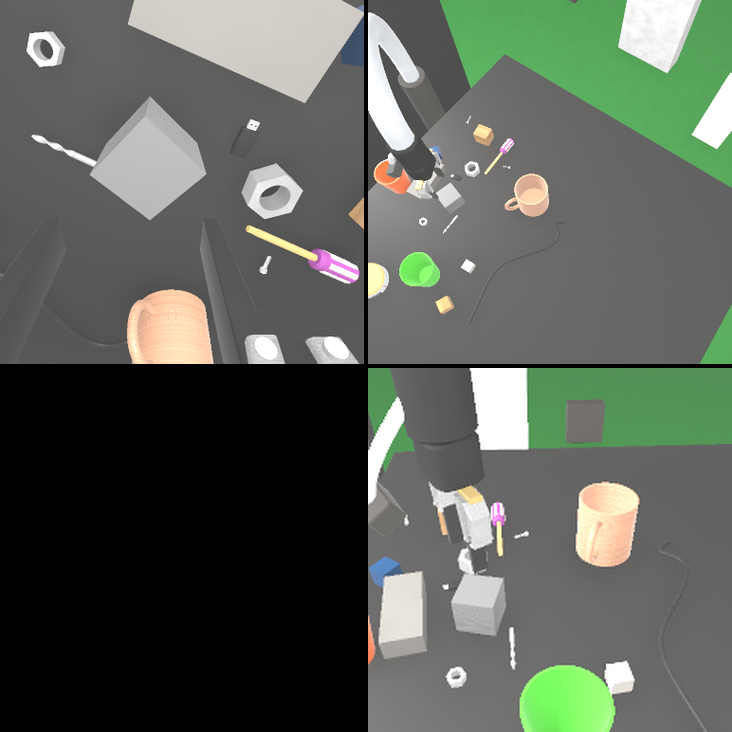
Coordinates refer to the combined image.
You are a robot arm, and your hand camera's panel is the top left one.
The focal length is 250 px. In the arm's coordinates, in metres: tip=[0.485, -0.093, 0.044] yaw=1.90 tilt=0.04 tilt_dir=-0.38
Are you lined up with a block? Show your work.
Block: pixel (150, 161)
Going straight down, the gripper lands at: (143, 165)
Gap right in the image ≈ 0.004 m
Gap up in the image ≈ 0.002 m
Image right, in the arm's axes = (cos(yaw), sin(yaw)) = (cos(1.90), sin(1.90)) = (-0.323, 0.946)
Image up, in the arm's axes = (-sin(yaw), cos(yaw)) = (-0.946, -0.323)
Move = gap right × image right + gap up × image up = 0.004 × (-0.323, 0.946) + 0.002 × (-0.946, -0.323) = (-0.003, 0.003) m
New position = tip + move = (0.485, -0.093) + (-0.003, 0.003) = (0.482, -0.090) m
Distance to move = √((-0.003)² + 0.003²) = 0.004 m
Lined up (within 0.02 m)? 0.004 < 0.02, so yes
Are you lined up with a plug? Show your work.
Plug: pixel (245, 138)
Going straight down, the gripper lands at: (143, 165)
Gap right in the image ≈ 0.075 m
Gap up in the image ≈ 0.001 m
Image right, in the arm's axes = (cos(yaw), sin(yaw)) = (cos(1.90), sin(1.90)) = (-0.323, 0.946)
Image up, in the arm's axes = (-sin(yaw), cos(yaw)) = (-0.946, -0.323)
Move = gap right × image right + gap up × image up = 0.075 × (-0.323, 0.946) + 0.001 × (-0.946, -0.323) = (-0.025, 0.071) m
New position = tip + move = (0.485, -0.093) + (-0.025, 0.071) = (0.460, -0.022) m
Distance to move = √((-0.025)² + 0.071²) = 0.075 m
Lined up (within 0.02 m)? 0.075 ≥ 0.02, so no
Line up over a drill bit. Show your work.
Drill bit: pixel (67, 152)
Going straight down, the gripper lands at: (143, 165)
Gap right in the image ≈ -0.066 m
Gap up in the image ≈ -0.014 m (measured in the arm's xy plane; from this camera angle, the point appears above the landing spot)
Image right, in the arm's axes = (cos(yaw), sin(yaw)) = (cos(1.90), sin(1.90)) = (-0.323, 0.946)
Image up, in the arm's axes = (-sin(yaw), cos(yaw)) = (-0.946, -0.323)
Move = gap right × image right + gap up × image up = -0.066 × (-0.323, 0.946) + (-0.014) × (-0.946, -0.323) = (0.035, -0.058) m
New position = tip + move = (0.485, -0.093) + (0.035, -0.058) = (0.520, -0.151) m
Distance to move = √(0.035² + (-0.058)²) = 0.068 m
Lined up before moving (within 0.02 m)? 0.068 ≥ 0.02, so no
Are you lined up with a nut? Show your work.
Nut: pixel (37, 50)
Going straight down, the gripper lands at: (143, 165)
Gap right in the image ≈ -0.073 m
Gap up in the image ≈ 0.059 m
Image right, in the arm's axes = (cos(yaw), sin(yaw)) = (cos(1.90), sin(1.90)) = (-0.323, 0.946)
Image up, in the arm's axes = (-sin(yaw), cos(yaw)) = (-0.946, -0.323)
Move = gap right × image right + gap up × image up = -0.073 × (-0.323, 0.946) + 0.059 × (-0.946, -0.323) = (-0.032, -0.088) m
New position = tip + move = (0.485, -0.093) + (-0.032, -0.088) = (0.453, -0.181) m
Distance to move = √((-0.032)² + (-0.088)²) = 0.094 m
Lined up (within 0.02 m)? 0.094 ≥ 0.02, so no
